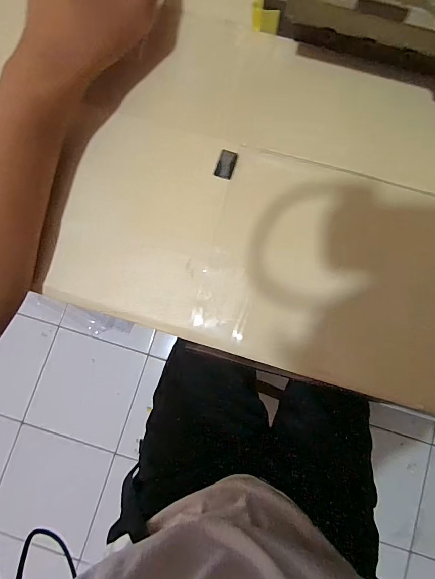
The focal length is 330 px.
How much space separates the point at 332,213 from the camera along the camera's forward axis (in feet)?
0.801

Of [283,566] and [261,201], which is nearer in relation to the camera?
[261,201]

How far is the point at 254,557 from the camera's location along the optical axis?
0.341 metres

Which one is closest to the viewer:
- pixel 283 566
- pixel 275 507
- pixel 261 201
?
pixel 261 201

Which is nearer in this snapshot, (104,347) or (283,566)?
(283,566)

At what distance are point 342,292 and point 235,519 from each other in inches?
13.04

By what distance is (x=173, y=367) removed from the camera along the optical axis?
0.576 m

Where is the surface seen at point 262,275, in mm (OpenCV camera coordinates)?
(35, -12, 250)

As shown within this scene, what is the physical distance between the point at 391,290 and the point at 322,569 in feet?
0.934

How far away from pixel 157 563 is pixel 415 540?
109.4 cm

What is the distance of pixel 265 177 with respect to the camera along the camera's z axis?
0.249 metres

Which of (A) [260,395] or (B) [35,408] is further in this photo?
(B) [35,408]

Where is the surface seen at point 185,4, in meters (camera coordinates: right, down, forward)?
(-0.028, -0.248, 0.268)

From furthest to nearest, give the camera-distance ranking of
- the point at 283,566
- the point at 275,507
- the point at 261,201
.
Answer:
the point at 275,507
the point at 283,566
the point at 261,201

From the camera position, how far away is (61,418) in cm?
114.3

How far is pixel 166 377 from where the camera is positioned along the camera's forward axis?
1.889 ft

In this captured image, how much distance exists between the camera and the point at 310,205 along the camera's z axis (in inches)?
9.59

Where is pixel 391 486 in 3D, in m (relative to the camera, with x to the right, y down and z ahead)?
(0.560, 0.628, 1.067)

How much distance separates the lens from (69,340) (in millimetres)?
1161

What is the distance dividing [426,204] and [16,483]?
1.325 meters

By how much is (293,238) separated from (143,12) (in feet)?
0.664

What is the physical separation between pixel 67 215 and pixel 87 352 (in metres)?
0.969

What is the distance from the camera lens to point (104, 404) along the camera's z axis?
1.138 metres
